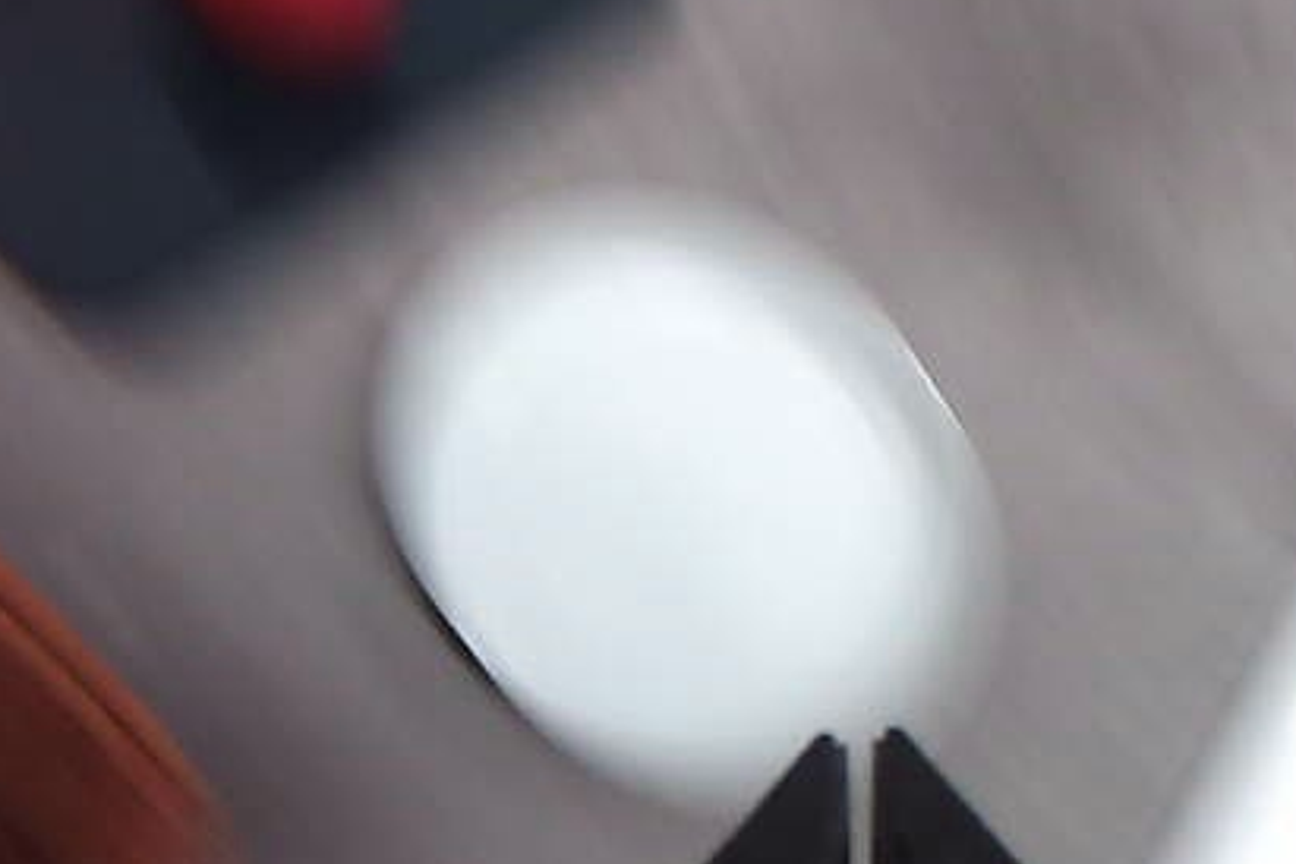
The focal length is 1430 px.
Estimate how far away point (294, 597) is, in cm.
42.7
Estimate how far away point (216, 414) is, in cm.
45.0
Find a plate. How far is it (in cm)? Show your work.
Location: (685, 493)
Endpoints: (462, 635), (899, 336)
Span in the image = √((899 − 462)² + (635 − 336)²) = 529 px
Physical span ≈ 18.4 cm
Depth = focal length × physical span / span in the image = 1430 × 18.4 / 529 = 49.7 cm
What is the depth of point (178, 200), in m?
0.479
